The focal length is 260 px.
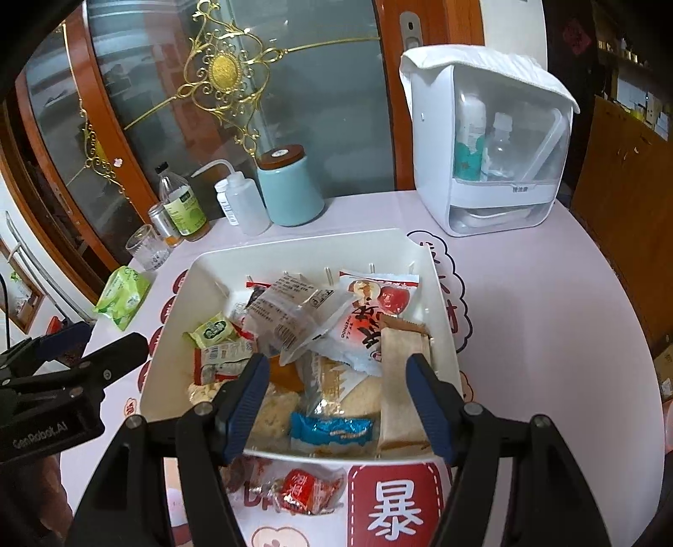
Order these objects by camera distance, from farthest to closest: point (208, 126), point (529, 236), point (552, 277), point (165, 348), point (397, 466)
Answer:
point (208, 126)
point (529, 236)
point (552, 277)
point (165, 348)
point (397, 466)

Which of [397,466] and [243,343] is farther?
[243,343]

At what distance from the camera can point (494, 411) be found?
0.723 ft

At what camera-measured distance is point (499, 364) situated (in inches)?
9.93

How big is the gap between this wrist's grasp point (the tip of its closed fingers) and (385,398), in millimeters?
105

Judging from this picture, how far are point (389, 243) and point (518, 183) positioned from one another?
0.225 m

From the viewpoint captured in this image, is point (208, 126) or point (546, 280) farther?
point (208, 126)

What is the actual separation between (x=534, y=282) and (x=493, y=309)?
101mm

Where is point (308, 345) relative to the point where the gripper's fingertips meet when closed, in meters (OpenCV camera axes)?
(-0.030, 0.020, 0.127)

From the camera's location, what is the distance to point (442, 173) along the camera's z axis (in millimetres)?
309

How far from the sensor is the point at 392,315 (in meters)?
0.259

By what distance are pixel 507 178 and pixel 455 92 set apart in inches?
6.08

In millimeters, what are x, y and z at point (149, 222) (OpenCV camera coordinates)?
(-524, -188, 560)

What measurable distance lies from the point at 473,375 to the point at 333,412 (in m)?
0.162

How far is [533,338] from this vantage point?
0.259 metres

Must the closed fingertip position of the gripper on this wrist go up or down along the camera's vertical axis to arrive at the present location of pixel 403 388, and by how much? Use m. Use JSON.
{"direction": "down", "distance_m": 0.051}

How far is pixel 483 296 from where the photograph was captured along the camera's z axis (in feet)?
1.030

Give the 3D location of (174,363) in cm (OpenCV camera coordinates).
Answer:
(-20.0, 9.1, 26.1)

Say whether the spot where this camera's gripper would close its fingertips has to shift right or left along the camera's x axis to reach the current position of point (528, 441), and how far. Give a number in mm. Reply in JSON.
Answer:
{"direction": "right", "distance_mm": 62}

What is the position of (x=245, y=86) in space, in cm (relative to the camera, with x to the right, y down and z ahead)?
(-17.4, -38.4, 35.0)

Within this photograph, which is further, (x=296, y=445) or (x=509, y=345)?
(x=509, y=345)

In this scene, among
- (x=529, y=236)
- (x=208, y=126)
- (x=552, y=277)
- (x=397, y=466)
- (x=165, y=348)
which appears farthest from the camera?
(x=208, y=126)

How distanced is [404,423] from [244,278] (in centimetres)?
29.1

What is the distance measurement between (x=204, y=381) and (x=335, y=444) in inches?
5.73

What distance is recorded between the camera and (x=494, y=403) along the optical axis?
0.226 meters

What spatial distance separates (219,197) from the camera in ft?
1.551

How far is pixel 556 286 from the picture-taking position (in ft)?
0.970
